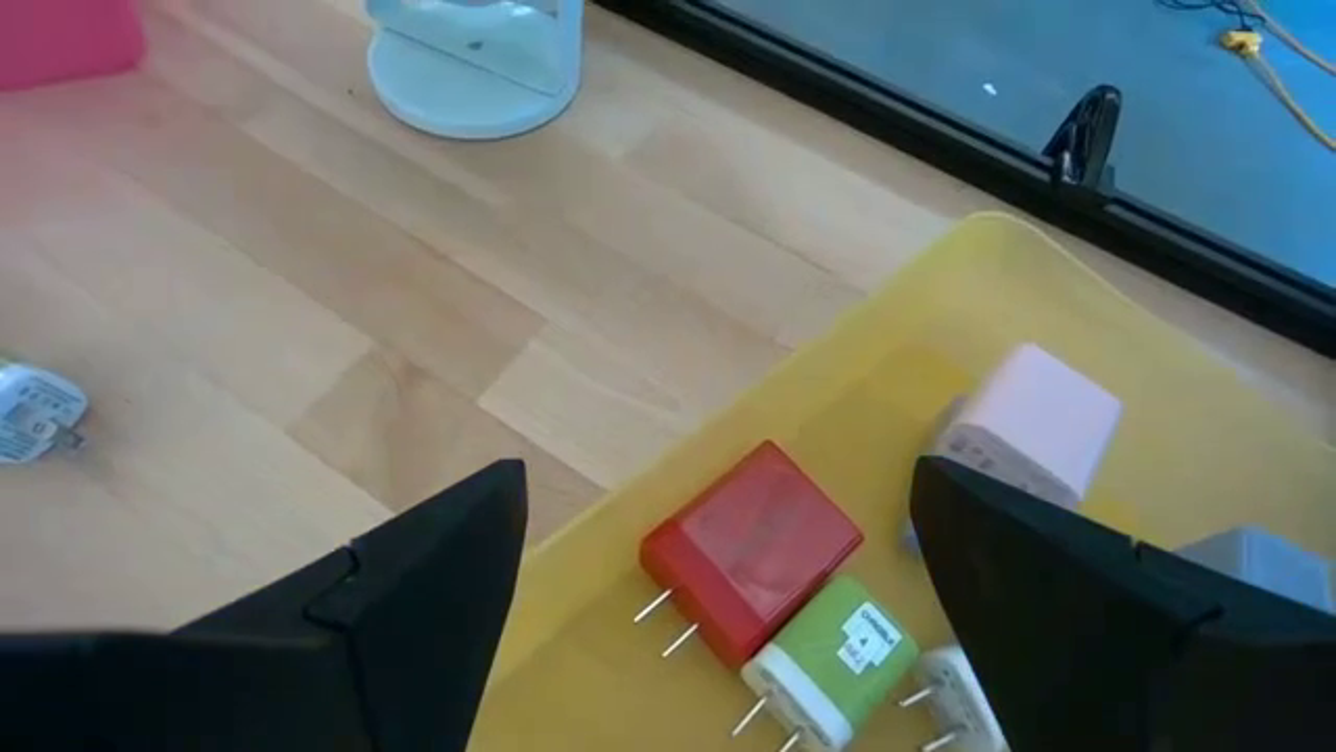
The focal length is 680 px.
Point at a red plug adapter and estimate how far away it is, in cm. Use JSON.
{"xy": [740, 556], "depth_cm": 20.3}
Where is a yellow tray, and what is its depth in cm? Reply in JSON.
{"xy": [1213, 466], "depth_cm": 27.3}
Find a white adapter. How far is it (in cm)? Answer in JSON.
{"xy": [44, 404], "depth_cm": 21.5}
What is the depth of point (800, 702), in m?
0.18
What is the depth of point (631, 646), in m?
0.21
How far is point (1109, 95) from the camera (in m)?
0.33
